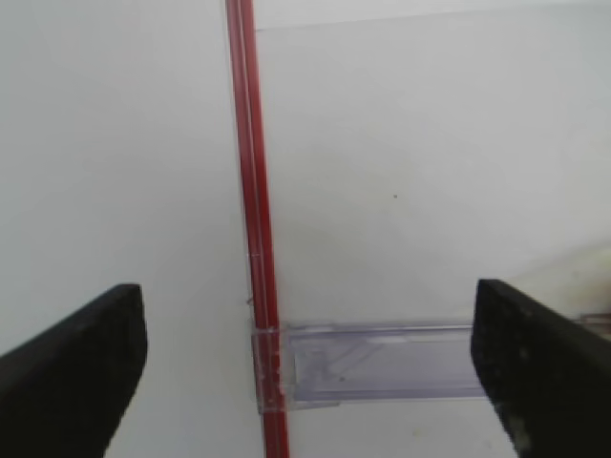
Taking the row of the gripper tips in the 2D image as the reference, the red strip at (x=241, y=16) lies above it.
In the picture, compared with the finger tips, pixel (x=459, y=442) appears lower.
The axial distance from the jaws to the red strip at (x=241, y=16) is 96 mm.
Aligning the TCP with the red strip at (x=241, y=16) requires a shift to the left.
